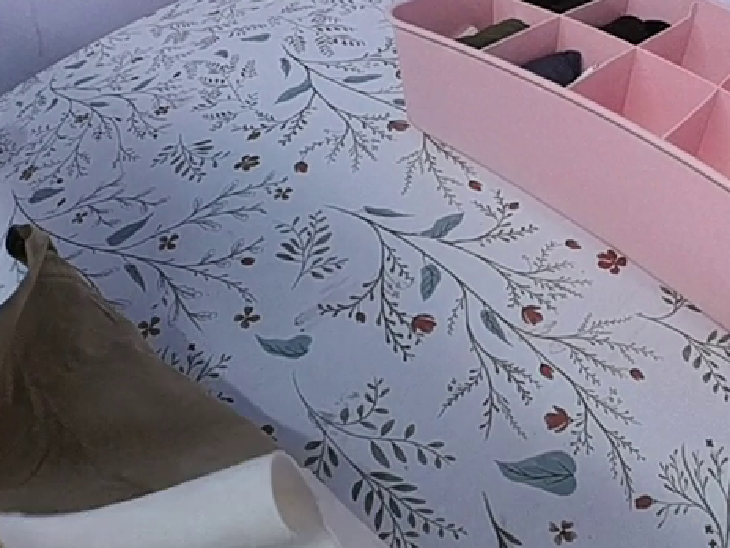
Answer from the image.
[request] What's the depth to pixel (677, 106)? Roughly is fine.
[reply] 283mm
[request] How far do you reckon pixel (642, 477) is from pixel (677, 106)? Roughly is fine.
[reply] 223mm
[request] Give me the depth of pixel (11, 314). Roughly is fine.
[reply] 264mm
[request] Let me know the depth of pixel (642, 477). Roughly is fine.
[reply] 192mm
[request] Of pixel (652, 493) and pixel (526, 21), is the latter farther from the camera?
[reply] yes
